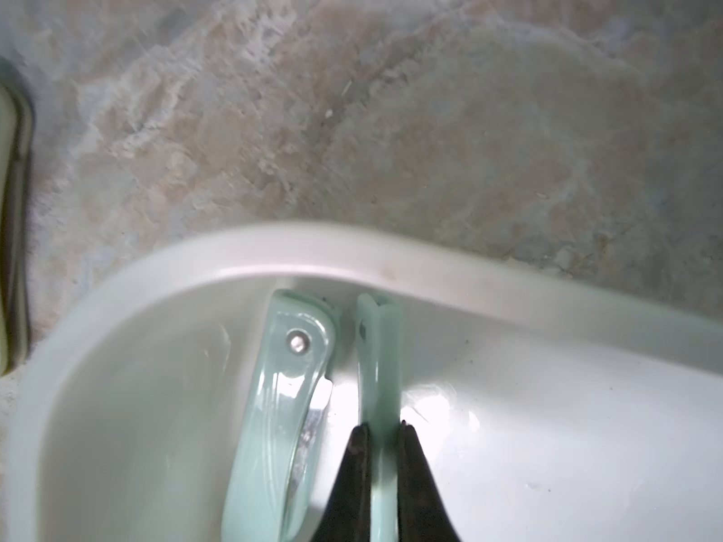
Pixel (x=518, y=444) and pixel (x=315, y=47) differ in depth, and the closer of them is pixel (x=315, y=47).
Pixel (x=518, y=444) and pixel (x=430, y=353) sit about 2 inches from each other.
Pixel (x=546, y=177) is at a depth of 4 inches.
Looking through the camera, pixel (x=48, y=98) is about 4 inches away.
